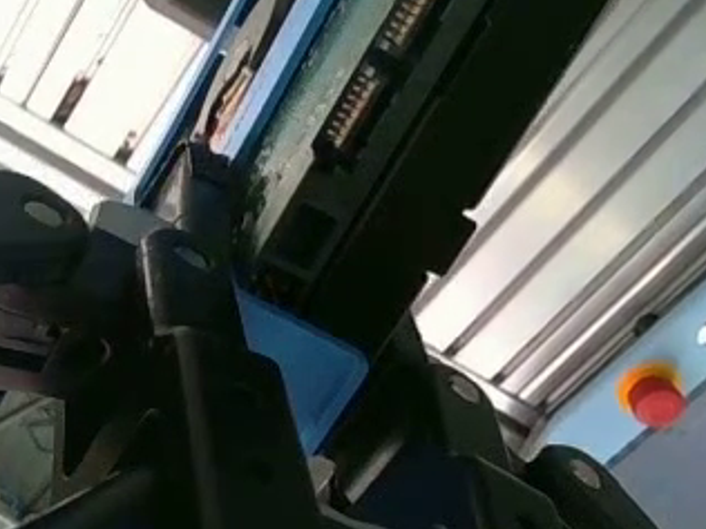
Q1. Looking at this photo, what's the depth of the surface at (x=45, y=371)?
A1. 4.1 in

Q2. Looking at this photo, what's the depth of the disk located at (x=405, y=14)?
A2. 4.9 in

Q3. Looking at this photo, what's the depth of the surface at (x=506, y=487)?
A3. 4.0 in

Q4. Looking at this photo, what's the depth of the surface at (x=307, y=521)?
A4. 3.1 in

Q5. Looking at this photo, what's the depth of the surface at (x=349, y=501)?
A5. 5.0 in

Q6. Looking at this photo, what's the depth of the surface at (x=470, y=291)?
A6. 21.9 in

